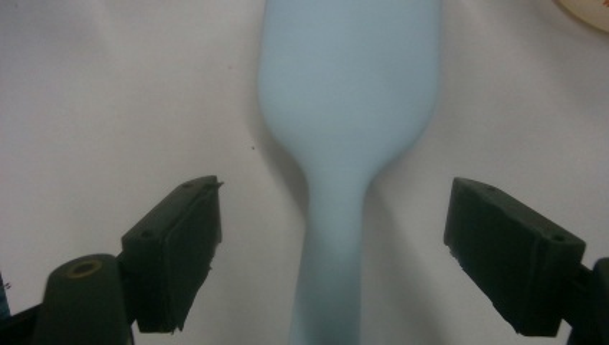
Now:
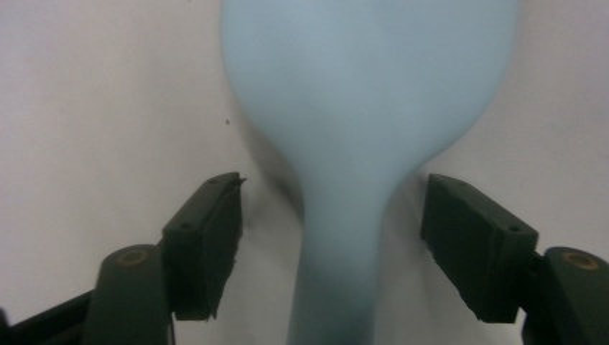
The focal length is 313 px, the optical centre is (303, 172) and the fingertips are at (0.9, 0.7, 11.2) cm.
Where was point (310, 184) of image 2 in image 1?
[313, 177]
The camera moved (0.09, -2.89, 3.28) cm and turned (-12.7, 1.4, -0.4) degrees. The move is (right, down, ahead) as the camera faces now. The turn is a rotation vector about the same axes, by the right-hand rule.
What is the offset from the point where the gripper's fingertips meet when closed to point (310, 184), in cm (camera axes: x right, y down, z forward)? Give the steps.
Same point in image 1: (313, 177)
Lens distortion: small
With the camera's turn undone = (313, 177) rotated by (12.7, -1.4, 0.4) degrees = (306, 107)
Shift in y = 107 - 184 = -77 px
Pixels from centre = 107 - 172 = -65 px
Depth = (focal length * move down - pixels from centre * move ahead) / shift = (313 * (-2.89) - (-65) * 3.28) / (-77) = (-904.57 - (-213.2)) / (-77) = -691.37 / (-77) = 9.0 cm
Right of the camera = (x - centre x) * depth / focal length = (310 - 303) * 9.0 / 313 = 0.2 cm
Down from the camera = (y - centre y) * depth / focal length = (184 - 172) * 9.0 / 313 = 0.3 cm
Offset = (right, down, depth) - fingertips = (0.2, 0.3, 9.0) - (0.9, 0.7, 11.2) = (-0.7, -0.4, -2.2) cm
If I closed now, would that point be between the fingertips? yes
